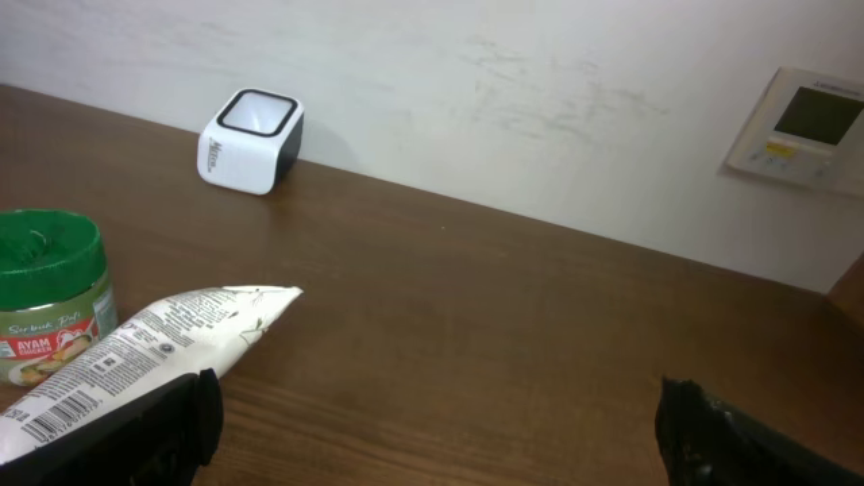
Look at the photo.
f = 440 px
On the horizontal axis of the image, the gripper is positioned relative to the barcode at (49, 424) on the right.
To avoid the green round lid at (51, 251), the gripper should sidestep right.
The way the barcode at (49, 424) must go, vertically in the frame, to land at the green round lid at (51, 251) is up.
